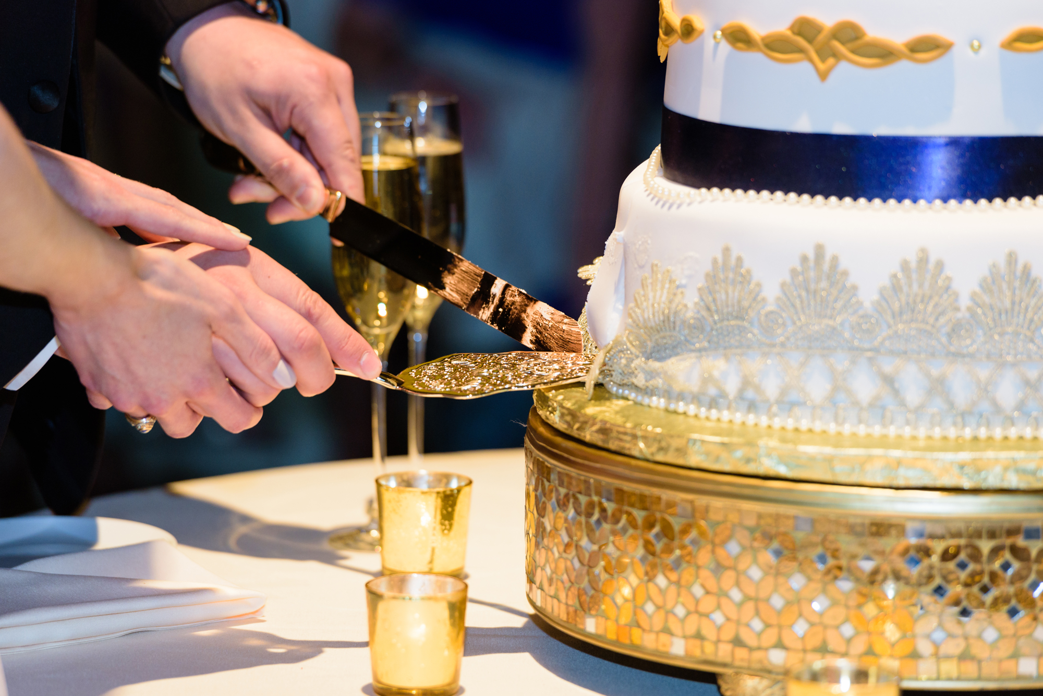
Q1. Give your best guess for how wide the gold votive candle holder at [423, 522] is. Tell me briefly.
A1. Something like 5 cm.

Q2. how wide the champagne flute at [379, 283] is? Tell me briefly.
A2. Just about 5 cm.

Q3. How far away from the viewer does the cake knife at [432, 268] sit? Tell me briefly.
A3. About 90 cm.

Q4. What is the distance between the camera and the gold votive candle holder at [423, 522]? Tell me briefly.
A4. Close to 87 cm.

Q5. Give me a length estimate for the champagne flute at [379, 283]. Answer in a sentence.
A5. I'd guess 26 cm.

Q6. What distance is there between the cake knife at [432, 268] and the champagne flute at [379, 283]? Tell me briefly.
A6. Just about 11 cm.

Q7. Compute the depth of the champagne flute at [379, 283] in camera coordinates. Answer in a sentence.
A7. I'd say 100 cm.

